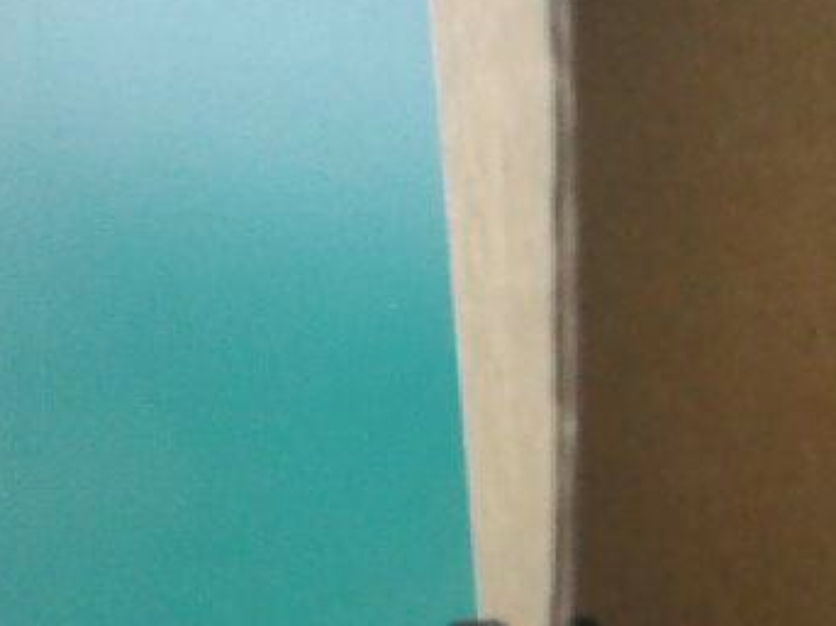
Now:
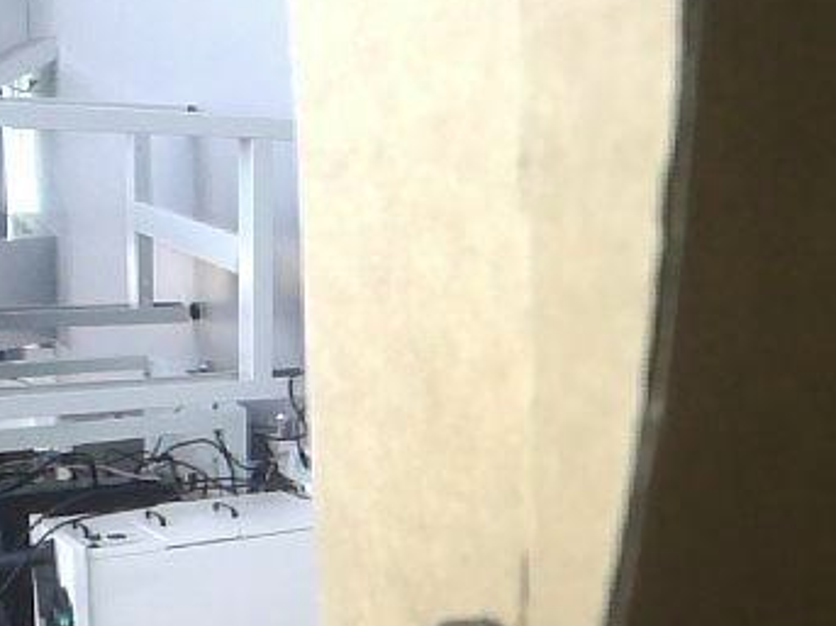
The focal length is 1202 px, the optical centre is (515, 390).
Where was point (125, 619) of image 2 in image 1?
out of view
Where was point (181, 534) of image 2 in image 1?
out of view
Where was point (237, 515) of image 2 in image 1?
out of view
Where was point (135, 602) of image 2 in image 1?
out of view
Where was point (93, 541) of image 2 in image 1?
out of view
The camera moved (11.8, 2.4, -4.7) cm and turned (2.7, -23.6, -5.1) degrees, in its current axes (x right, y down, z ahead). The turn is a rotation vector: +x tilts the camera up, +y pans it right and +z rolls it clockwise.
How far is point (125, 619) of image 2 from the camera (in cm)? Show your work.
In image 1: out of view, so can't triangulate
Estimated depth ≈ 333.4 cm
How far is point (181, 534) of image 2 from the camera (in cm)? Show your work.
In image 1: out of view, so can't triangulate
Estimated depth ≈ 343.7 cm
